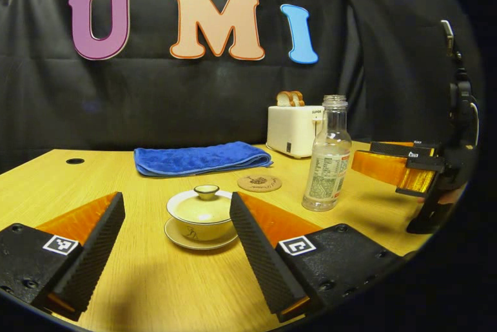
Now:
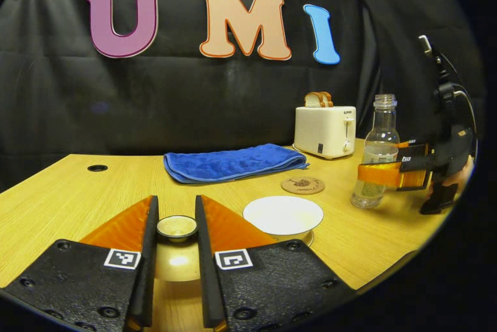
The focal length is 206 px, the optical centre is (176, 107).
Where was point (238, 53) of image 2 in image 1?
[208, 54]
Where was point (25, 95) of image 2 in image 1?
[13, 95]
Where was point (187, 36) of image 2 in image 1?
[159, 38]
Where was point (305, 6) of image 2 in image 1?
[282, 6]
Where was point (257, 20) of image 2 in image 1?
[229, 21]
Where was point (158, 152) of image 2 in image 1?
[132, 147]
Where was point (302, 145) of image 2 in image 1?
[273, 143]
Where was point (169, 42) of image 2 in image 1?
[142, 44]
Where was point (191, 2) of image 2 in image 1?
[164, 6]
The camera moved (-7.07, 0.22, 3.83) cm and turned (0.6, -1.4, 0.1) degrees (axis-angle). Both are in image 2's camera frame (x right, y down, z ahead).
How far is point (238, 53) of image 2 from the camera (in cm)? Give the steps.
In image 1: (208, 54)
Lens distortion: too large to triangulate
Estimated depth ≈ 60.5 cm
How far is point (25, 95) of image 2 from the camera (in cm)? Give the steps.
In image 1: (13, 95)
Lens distortion: too large to triangulate
Estimated depth ≈ 55.1 cm
